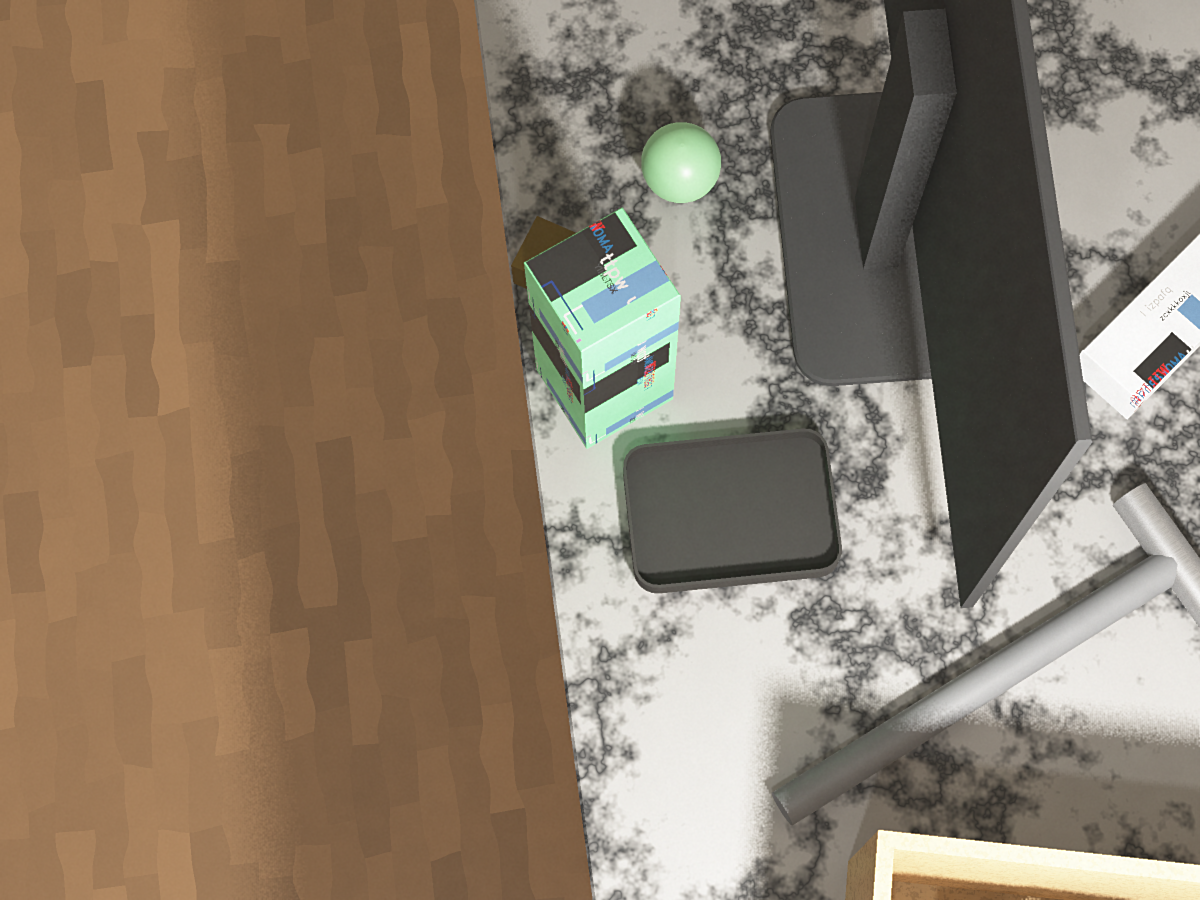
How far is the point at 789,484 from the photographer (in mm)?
1447

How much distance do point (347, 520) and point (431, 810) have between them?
1.070ft

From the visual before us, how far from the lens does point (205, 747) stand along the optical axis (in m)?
2.197

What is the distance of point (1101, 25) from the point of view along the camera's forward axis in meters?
1.551

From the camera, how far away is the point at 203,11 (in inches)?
96.45

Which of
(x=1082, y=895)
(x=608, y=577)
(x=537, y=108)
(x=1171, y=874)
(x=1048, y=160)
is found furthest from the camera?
(x=537, y=108)

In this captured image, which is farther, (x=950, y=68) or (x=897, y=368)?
(x=897, y=368)

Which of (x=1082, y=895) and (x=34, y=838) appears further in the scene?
(x=34, y=838)

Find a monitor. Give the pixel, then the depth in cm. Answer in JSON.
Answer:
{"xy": [971, 256], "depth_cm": 122.7}

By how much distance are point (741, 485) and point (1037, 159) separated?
0.451 metres

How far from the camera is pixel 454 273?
7.712 ft

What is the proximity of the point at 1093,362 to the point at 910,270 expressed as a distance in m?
0.144

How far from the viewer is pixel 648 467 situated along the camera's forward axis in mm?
1451

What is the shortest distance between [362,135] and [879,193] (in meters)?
1.129

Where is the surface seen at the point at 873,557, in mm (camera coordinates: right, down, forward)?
(187, 73, 1434)

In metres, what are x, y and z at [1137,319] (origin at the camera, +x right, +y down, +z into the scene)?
(0.368, -0.089, 1.440)

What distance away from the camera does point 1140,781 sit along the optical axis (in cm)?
138.8

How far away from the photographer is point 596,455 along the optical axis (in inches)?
57.38

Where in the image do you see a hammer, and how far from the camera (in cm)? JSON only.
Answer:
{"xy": [1012, 659], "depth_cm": 138.7}
